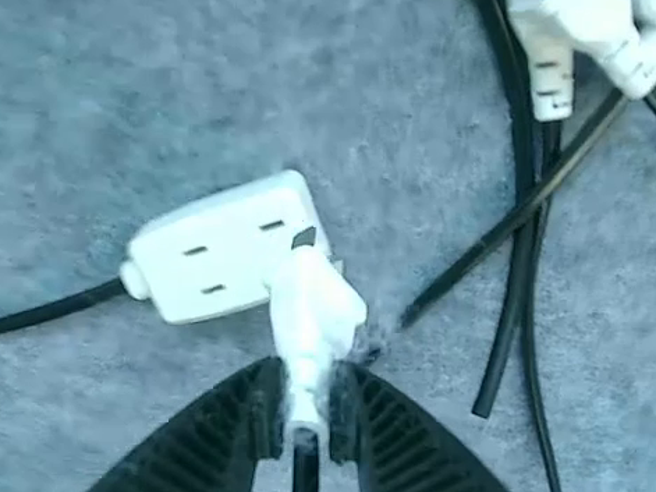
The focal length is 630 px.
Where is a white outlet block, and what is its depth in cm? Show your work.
Location: (202, 259)
Opposite edges: (125, 286), (319, 221)
Apparent size = √((319 − 125)² + (286 − 221)²) = 205 px
Actual size ≈ 5.8 cm
Distance from the camera = focal length × actual size ÷ apparent size = 630 × 5.8 ÷ 205 = 17.8 cm
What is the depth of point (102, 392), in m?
0.208
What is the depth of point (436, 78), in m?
0.166
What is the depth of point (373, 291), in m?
0.192
